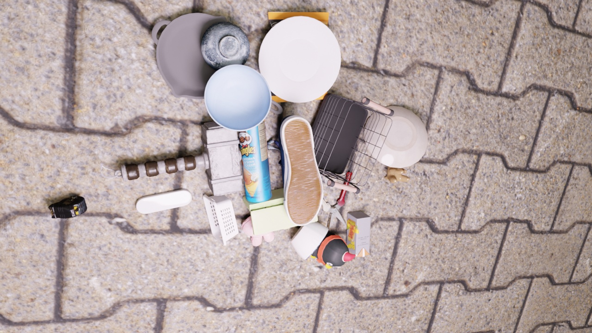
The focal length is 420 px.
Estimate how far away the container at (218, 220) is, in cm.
111.3
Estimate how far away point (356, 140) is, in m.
1.078
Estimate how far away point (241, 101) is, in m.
0.952
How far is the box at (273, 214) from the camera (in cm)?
115.0
